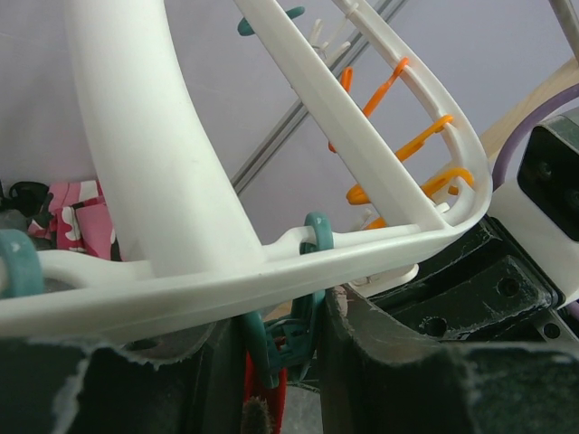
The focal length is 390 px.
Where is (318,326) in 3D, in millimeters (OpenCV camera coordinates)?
(8, 30, 108)

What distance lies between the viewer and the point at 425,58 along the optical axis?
0.671 metres

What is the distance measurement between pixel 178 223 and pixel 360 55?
0.718m

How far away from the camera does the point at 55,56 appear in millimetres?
433

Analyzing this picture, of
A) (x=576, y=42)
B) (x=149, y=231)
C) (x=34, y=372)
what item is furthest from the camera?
(x=576, y=42)

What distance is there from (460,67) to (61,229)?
0.651 metres

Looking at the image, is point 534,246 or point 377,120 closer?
point 534,246

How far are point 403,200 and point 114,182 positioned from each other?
92mm

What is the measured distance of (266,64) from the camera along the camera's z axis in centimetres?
65.2

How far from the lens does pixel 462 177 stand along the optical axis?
0.177 metres

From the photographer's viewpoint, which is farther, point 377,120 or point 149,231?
point 377,120

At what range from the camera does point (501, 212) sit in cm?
18.3

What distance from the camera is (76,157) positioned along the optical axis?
0.565 metres

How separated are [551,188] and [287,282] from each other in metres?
0.131

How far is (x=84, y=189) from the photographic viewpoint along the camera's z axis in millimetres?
570

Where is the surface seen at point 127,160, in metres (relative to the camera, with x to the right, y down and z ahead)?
(-0.043, -0.015, 0.103)

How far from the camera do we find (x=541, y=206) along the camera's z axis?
173 millimetres
